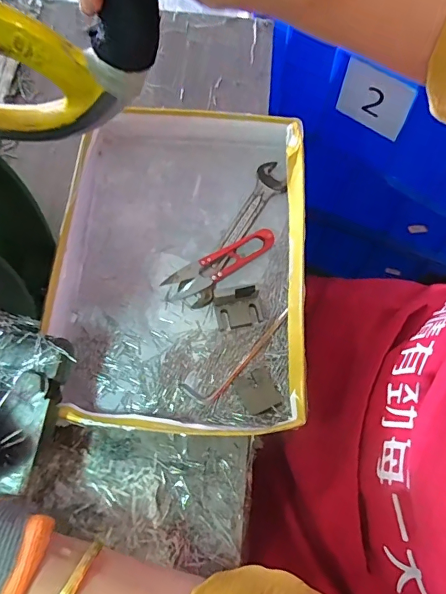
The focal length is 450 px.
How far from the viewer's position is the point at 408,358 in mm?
368

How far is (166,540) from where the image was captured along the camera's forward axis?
1.123 ft

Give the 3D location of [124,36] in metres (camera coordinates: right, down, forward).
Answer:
(-0.055, -0.146, 0.260)

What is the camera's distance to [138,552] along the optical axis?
1.104 ft

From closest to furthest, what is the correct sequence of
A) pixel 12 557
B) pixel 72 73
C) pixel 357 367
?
pixel 12 557
pixel 72 73
pixel 357 367

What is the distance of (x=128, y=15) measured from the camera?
25.1cm

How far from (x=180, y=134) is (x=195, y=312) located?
192 mm

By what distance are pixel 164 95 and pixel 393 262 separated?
713mm

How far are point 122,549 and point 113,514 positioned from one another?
26mm

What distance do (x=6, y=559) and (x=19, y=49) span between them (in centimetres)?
29.6

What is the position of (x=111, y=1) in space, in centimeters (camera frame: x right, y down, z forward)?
(-5.8, -15.4, 24.4)

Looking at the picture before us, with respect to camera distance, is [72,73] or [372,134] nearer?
[72,73]

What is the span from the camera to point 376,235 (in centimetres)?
96.1

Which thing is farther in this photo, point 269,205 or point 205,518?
point 269,205

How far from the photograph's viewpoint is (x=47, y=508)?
0.341 meters

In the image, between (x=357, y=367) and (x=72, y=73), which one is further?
(x=357, y=367)

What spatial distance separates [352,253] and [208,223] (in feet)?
2.276

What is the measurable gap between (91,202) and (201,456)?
26.9cm

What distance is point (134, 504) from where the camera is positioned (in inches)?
13.88

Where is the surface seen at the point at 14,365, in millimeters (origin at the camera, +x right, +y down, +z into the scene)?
(-150, 50, 325)

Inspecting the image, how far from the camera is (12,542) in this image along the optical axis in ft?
0.772

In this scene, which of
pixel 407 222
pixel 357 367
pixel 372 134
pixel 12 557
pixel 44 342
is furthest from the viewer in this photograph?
pixel 407 222

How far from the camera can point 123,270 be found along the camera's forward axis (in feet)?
1.410
